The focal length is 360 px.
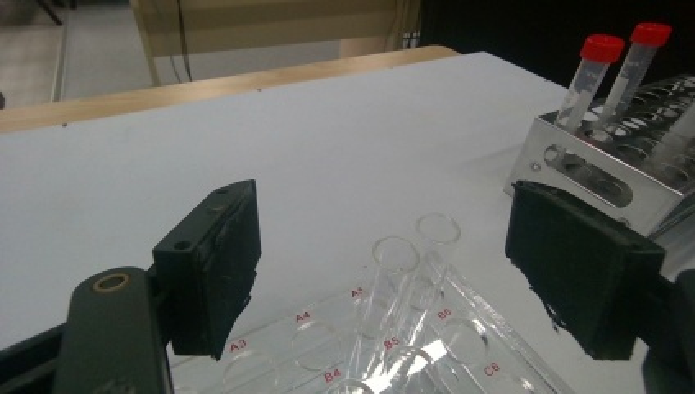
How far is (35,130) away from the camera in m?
0.337

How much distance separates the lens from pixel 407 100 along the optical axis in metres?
0.441

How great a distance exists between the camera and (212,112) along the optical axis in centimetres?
38.6

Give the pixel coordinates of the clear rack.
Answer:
[392,348]

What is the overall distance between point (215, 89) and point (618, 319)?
485 millimetres

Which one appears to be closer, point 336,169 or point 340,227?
point 340,227

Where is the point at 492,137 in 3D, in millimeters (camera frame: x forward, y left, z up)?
(388, -159, 65)

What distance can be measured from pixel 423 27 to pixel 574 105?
140.9 centimetres

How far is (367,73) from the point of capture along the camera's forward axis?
504mm

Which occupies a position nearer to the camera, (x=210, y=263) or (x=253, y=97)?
(x=210, y=263)

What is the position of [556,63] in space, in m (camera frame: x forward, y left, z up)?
(1.056, -0.625, 0.399)

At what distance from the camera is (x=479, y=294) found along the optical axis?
0.756 ft

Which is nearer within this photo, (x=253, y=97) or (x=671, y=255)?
(x=671, y=255)

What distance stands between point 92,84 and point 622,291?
97.00 inches

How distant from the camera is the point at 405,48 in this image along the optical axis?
1.799 meters

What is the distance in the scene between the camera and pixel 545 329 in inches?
8.43

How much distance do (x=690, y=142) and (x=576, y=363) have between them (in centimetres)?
18.3

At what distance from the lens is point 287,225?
0.872ft
